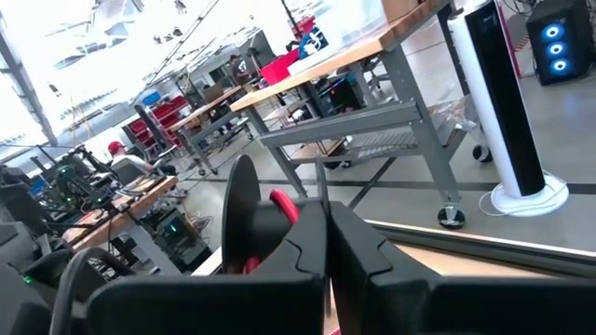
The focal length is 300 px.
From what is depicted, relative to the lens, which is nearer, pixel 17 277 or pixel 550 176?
pixel 17 277

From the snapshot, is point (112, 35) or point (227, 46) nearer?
point (112, 35)

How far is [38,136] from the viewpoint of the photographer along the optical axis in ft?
13.559

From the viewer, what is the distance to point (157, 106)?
16.568ft

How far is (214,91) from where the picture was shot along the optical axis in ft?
16.594

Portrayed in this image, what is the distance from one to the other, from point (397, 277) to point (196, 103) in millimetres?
5551

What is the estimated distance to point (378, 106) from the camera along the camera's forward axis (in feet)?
4.507

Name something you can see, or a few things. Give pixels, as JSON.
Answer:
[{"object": "black disc", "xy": [244, 219]}]

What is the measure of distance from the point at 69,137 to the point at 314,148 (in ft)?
13.814

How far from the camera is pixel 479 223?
4.605 feet

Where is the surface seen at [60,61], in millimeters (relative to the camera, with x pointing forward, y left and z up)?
(4273, 3400, 1484)

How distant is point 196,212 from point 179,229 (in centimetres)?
116.7

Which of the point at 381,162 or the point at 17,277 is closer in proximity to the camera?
the point at 17,277

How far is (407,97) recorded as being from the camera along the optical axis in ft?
3.994

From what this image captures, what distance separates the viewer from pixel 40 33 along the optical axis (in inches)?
154.32

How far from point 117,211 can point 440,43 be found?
4.381 metres

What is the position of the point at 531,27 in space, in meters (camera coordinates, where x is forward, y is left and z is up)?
(1.962, -1.547, 0.908)

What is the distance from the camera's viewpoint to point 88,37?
4.421 m
